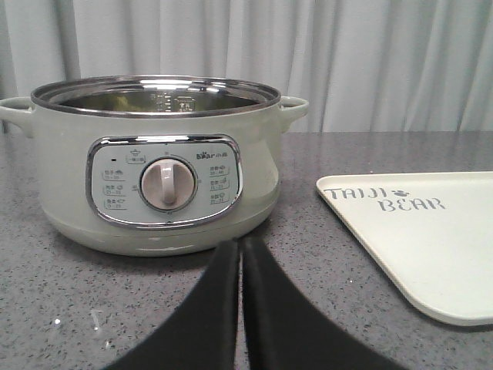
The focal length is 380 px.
the pot camera range	28 cm
the tray lateral offset from jaws	right by 20 cm
fingertip advance needed to reach the tray	25 cm
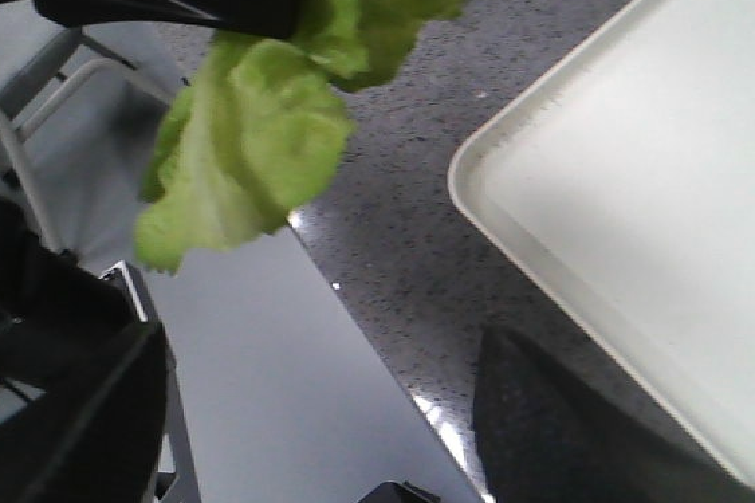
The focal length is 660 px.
the tray camera range	33 cm
the tray lateral offset from jaws	right by 14 cm
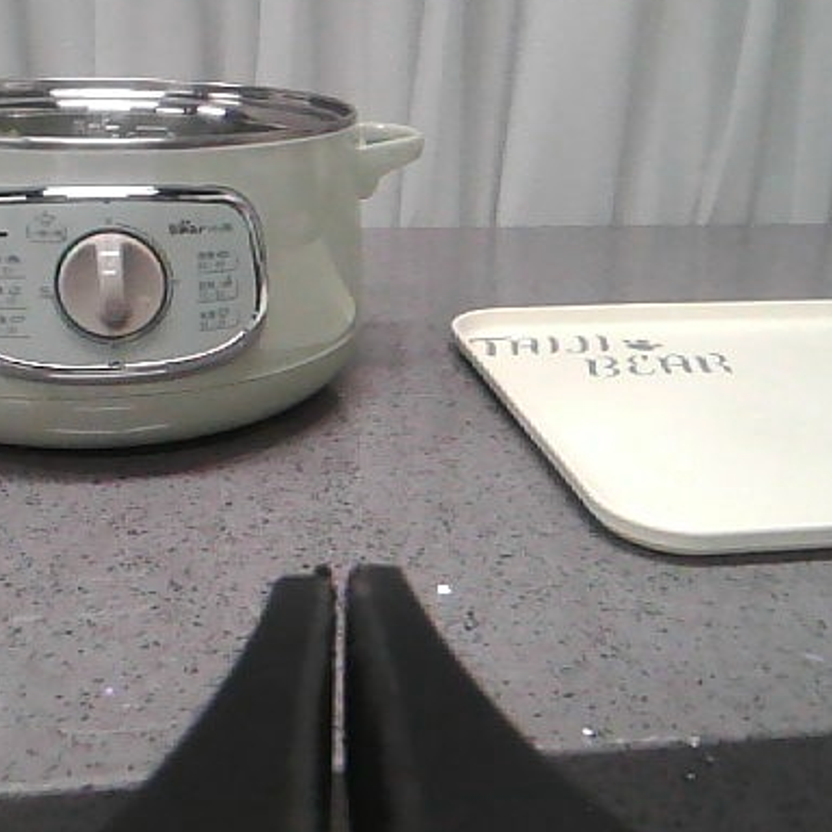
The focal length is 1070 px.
the pot camera range	39 cm
the pot lateral offset from jaws	left by 9 cm
